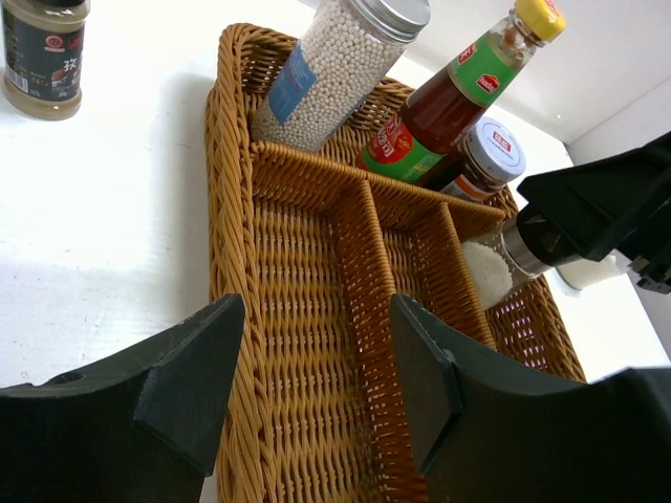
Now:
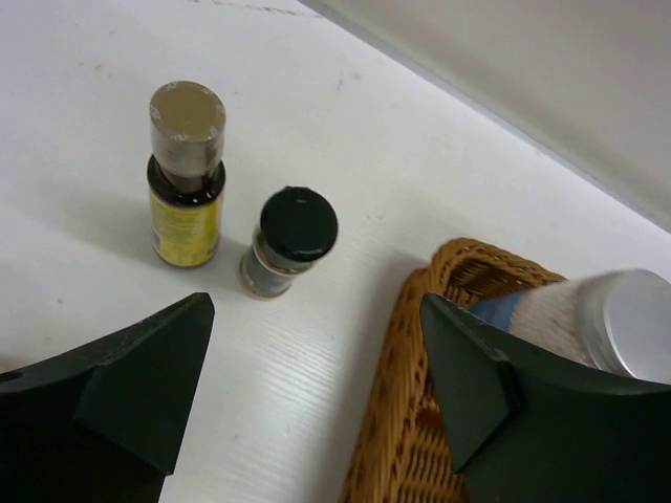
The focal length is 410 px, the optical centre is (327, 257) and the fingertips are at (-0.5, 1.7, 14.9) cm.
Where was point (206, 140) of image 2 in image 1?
out of view
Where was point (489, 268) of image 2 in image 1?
[279, 56]
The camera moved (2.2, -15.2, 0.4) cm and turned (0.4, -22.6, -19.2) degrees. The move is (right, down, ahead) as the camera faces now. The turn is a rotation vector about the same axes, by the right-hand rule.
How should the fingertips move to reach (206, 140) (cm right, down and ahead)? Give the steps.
In image 1: out of view, so can't triangulate
Depth ≈ 15.4 cm
Right of the camera = (x - centre x) × depth / focal length = (206 - 327) × 15.4 / 410 = -4.5 cm
Down from the camera = (y - centre y) × depth / focal length = (140 - 257) × 15.4 / 410 = -4.4 cm
From the fingertips = (right, down, depth) - fingertips = (-4.5, -4.4, 15.4) - (-0.5, 1.7, 14.9) = (-4.0, -6.1, 0.5) cm
Is that point where the fingertips would close? no
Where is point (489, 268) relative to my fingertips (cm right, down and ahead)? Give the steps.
In image 1: (279, 56)
Lens distortion: small
Without the rotation = (279, 56) rotated by (-0.4, 22.6, 19.2) degrees = (515, 70)
Disparity in y = 70 - 268 = -198 px
Pixels from centre = 70 - 257 = -187 px
Depth = (focal length × move down - pixels from centre × move ahead) / disparity = (410 × (-15.2) - (-187) × 0.4) / (-198) = (-6232 - (-74.8)) / (-198) = -6157.2 / (-198) = 31.1 cm
Right of the camera = (x - centre x) × depth / focal length = (489 - 327) × 31.1 / 410 = 12.3 cm
Down from the camera = (y - centre y) × depth / focal length = (268 - 257) × 31.1 / 410 = 0.8 cm
From the fingertips = (right, down, depth) - fingertips = (12.3, 0.8, 31.1) - (-0.5, 1.7, 14.9) = (12.8, -0.9, 16.2) cm
Is that point where the fingertips would close? no
